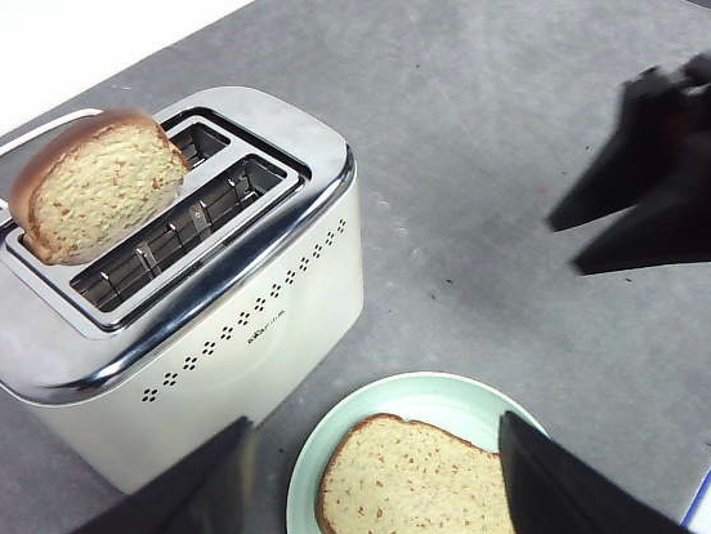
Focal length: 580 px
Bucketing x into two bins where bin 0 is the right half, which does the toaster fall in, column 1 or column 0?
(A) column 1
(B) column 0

A

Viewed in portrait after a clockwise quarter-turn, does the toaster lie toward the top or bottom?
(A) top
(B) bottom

A

